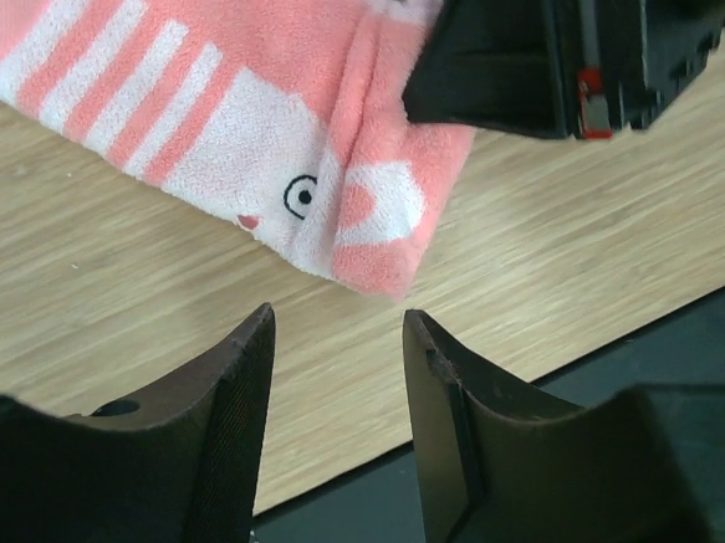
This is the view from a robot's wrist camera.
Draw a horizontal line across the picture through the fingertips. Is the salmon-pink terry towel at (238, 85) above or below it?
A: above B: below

A: above

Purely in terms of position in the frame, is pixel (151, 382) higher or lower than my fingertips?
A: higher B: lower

B: lower

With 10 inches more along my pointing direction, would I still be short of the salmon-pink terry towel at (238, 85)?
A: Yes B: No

B: No

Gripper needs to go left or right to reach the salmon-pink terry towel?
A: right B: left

B: left

